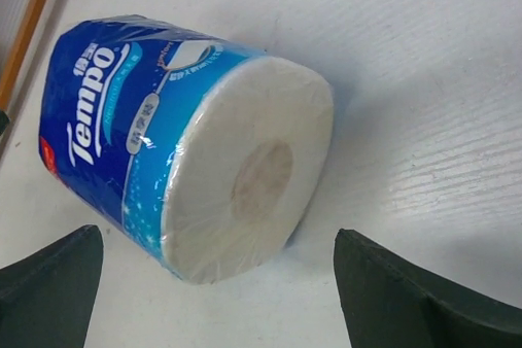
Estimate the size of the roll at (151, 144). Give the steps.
Actual span: about 13.7 cm
Edge pixels: (42, 113), (312, 190)
Span in pixels = sqrt((312 - 42)^2 + (190 - 113)^2) = 281 px
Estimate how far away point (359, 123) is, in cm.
22.1
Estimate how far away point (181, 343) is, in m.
0.300
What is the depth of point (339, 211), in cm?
22.7
